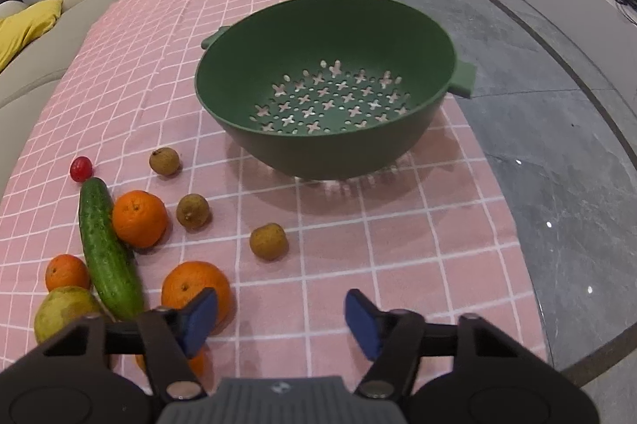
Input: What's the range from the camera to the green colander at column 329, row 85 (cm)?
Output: 31.0
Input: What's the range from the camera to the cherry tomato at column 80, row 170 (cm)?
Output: 31.8
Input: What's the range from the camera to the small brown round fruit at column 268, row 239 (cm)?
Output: 22.0
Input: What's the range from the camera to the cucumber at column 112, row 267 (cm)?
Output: 22.3
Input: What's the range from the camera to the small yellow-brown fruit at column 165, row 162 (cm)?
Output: 28.3
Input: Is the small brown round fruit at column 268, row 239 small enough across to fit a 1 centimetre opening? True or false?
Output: False
